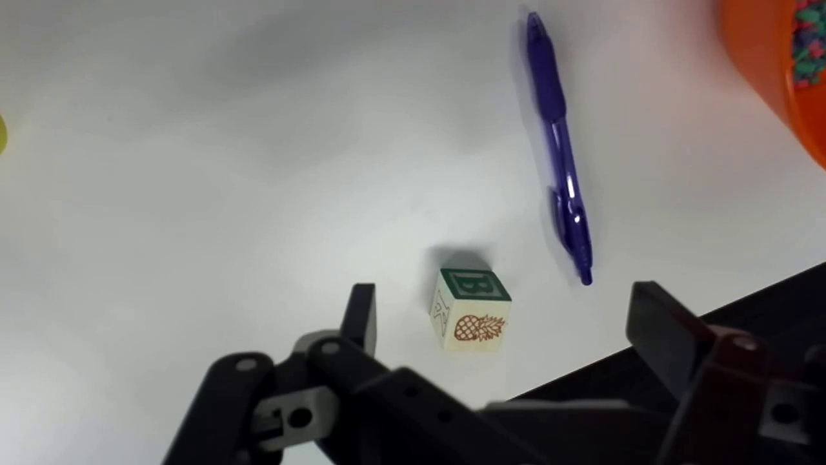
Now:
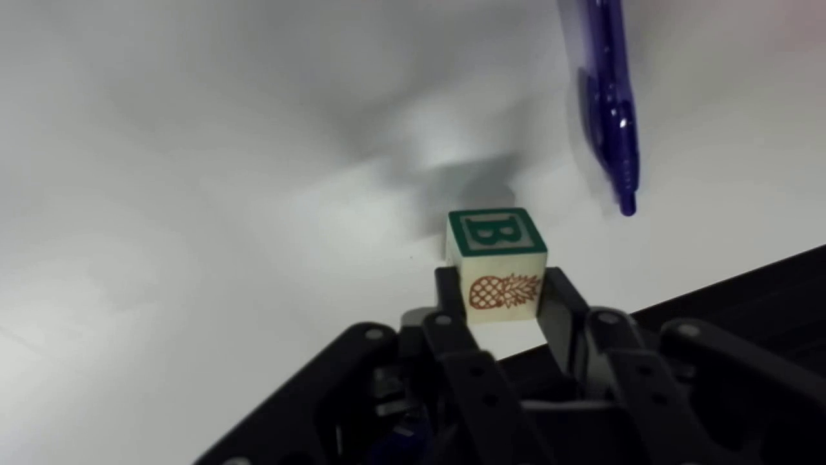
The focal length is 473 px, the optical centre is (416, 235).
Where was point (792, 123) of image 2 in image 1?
[690, 220]
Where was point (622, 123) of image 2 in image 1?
[577, 218]
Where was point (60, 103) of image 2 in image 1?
[191, 210]
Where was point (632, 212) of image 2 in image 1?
[589, 282]
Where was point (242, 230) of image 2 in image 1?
[303, 301]
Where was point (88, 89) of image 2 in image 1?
[213, 201]
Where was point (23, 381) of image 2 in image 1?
[95, 437]
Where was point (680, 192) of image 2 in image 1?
[621, 268]
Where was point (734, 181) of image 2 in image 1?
[658, 259]
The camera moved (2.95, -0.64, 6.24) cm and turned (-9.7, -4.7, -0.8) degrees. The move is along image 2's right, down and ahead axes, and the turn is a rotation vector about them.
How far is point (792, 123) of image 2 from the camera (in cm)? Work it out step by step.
Match in image 1: (690, 220)
Lens distortion: small
With the camera's turn undone = (690, 220) rotated by (9.7, 4.7, 0.8) degrees = (752, 140)
Disparity in x = 752 - 792 = -40 px
Pixels from centre = 752 - 416 = 336 px
Depth = (focal length * move right - pixels from centre * move ahead) / disparity = (473 * 2.95 - 336 * 6.24) / (-40) = (1395.35 - 2096.64) / (-40) = -701.29 / (-40) = 17.5 cm
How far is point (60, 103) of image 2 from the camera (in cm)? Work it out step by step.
Match in image 1: (191, 210)
Lens distortion: small
With the camera's turn undone = (191, 210) rotated by (9.7, 4.7, 0.8) degrees = (233, 128)
Disparity in x = 233 - 60 = 173 px
Pixels from centre = 233 - 416 = -183 px
Depth = (focal length * move right - pixels from centre * move ahead) / disparity = (473 * 2.95 - (-183) * 6.24) / 173 = (1395.35 - (-1141.92)) / 173 = 2537.27 / 173 = 14.7 cm
